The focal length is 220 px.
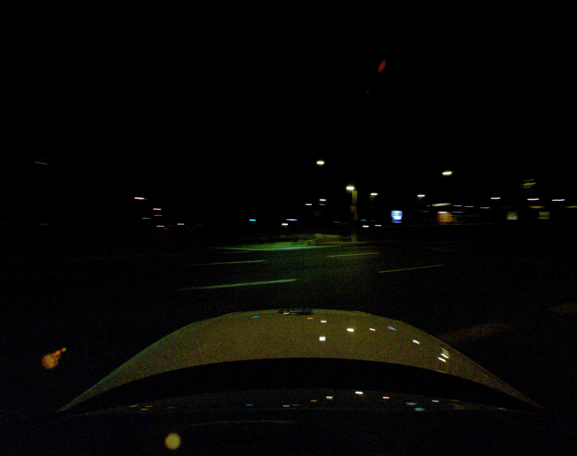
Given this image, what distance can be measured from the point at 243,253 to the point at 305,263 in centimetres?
405

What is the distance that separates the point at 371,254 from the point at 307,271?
15.3 feet

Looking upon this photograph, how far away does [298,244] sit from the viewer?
1326cm

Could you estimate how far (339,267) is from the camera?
7.69m

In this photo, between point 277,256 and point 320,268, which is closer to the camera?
point 320,268

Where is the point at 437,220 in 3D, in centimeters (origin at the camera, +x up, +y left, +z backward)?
(88, -2173, -3234)

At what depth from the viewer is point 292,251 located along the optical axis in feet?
37.0

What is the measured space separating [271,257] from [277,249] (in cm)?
262

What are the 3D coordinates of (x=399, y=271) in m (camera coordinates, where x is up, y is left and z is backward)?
(-1.43, -3.46, -6.97)

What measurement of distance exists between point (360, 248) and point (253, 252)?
6.01 meters

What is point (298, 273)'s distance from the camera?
677 centimetres

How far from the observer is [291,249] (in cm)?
1205

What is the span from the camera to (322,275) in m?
6.52

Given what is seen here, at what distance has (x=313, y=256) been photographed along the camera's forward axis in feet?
32.0

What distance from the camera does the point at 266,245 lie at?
12.7m

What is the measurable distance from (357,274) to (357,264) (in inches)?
66.9

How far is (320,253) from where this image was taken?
10.9 metres

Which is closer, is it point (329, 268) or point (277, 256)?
point (329, 268)

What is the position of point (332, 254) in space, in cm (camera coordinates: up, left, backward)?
(-130, -191, -1035)

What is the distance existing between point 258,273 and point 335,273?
7.76 feet
